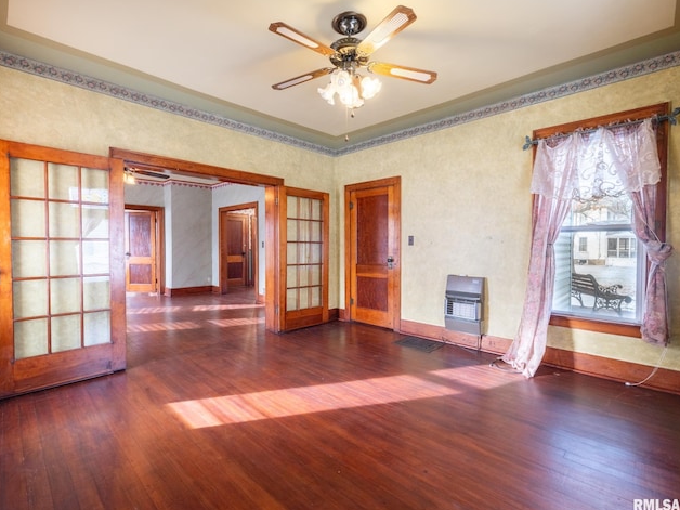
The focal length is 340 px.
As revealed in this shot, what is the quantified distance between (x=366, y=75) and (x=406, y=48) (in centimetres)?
54

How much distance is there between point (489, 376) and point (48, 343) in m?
4.04

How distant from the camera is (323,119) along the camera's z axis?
436 cm

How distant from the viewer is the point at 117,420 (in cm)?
237

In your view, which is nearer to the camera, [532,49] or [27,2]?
[27,2]

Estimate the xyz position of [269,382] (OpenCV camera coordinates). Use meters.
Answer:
(-0.65, 1.17, 3.05)

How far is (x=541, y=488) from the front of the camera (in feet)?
5.65

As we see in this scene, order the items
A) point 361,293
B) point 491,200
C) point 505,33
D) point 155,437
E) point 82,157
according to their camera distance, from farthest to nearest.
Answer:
point 361,293, point 491,200, point 82,157, point 505,33, point 155,437

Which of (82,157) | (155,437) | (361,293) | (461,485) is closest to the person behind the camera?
(461,485)

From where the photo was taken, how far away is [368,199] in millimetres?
5264

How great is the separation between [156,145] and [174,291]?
527 cm

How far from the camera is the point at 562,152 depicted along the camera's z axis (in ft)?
10.9

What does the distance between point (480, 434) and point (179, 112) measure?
13.9 ft

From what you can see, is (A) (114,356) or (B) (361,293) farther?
(B) (361,293)

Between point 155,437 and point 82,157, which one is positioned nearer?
point 155,437

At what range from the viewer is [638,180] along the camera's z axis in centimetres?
288

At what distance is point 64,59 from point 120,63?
44 cm

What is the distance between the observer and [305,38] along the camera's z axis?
209cm

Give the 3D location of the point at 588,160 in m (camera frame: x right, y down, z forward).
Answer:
(2.36, -0.90, 3.20)

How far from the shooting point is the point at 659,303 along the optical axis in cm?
281

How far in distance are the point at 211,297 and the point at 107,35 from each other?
610 cm

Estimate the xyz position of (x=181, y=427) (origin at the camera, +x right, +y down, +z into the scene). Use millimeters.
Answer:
(-1090, 1182, 2293)

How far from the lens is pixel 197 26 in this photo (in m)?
2.51
